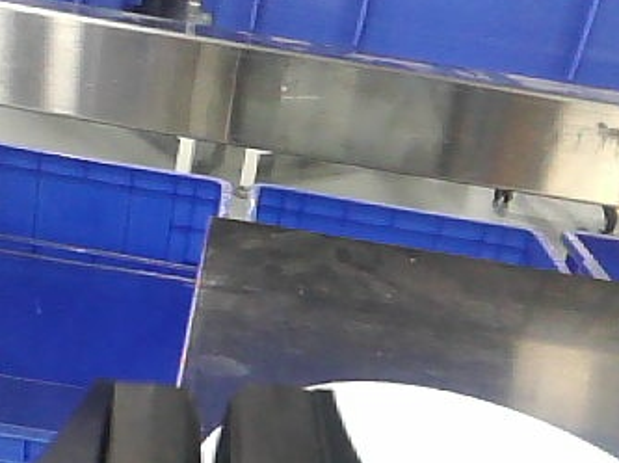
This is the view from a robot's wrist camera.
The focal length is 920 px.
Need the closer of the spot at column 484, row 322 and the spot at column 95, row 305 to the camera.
the spot at column 484, row 322
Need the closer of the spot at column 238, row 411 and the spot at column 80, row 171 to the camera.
the spot at column 238, row 411
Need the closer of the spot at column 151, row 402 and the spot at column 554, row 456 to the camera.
the spot at column 151, row 402
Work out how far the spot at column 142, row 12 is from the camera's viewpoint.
53.1 cm
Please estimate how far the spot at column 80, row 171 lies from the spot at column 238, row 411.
110.0 cm
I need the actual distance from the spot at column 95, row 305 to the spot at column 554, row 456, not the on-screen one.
75.8 cm
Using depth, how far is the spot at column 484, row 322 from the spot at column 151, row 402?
40.4 cm
